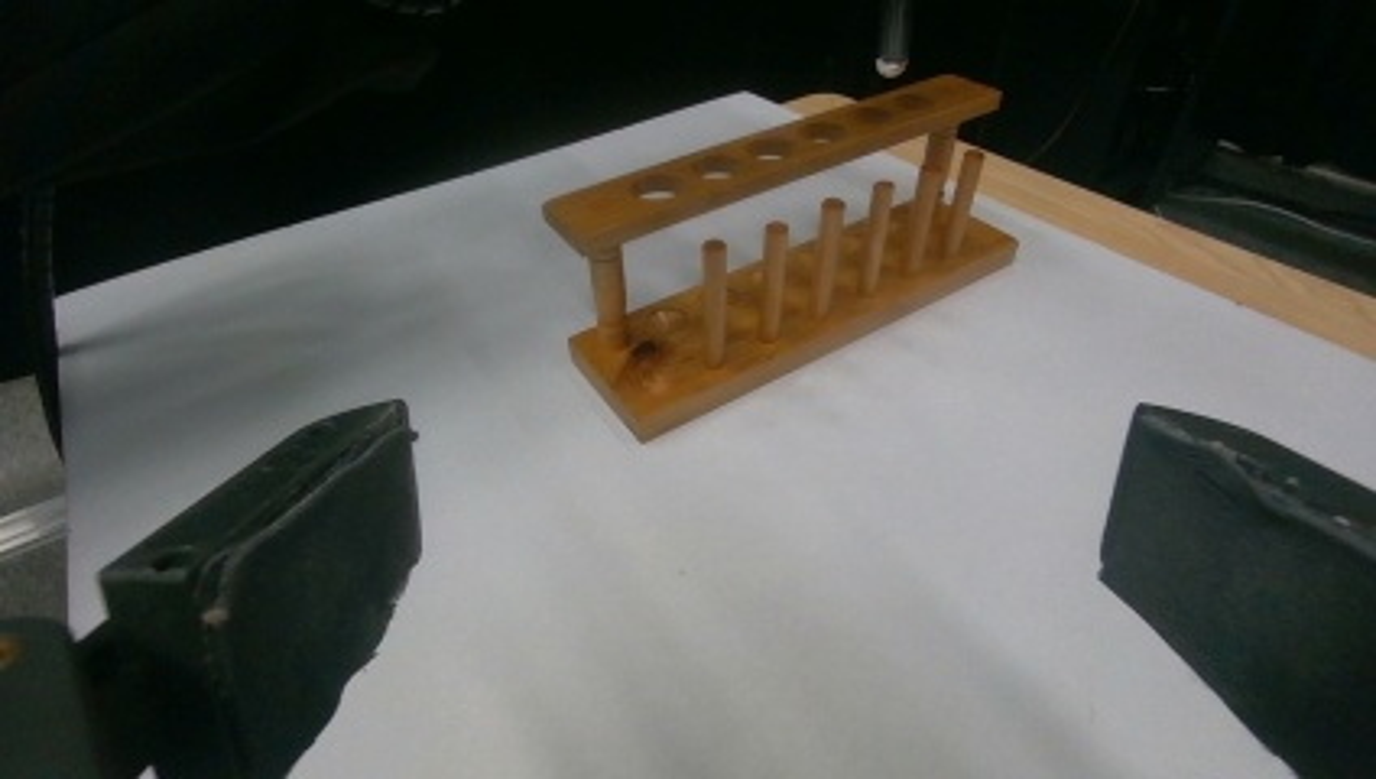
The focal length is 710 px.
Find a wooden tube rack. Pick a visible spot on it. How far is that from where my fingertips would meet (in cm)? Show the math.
Where the fingertips would meet: pixel (742, 430), depth ≈ 11.2 cm
Wooden tube rack: pixel (670, 358), depth ≈ 31.7 cm
Forward = object depth − fingertip depth = 31.7 − 11.2 = 20.5 cm
Right of the fingertips ≈ -1.6 cm
Down from the fingertips ≈ -2.0 cm
Distance = √(forward² + right² + down²) = √(20.5² + (-1.6)² + (-2.0)²) = 20.7 cm
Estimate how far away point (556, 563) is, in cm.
25.6
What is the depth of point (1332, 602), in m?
0.063
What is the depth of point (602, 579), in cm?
24.9
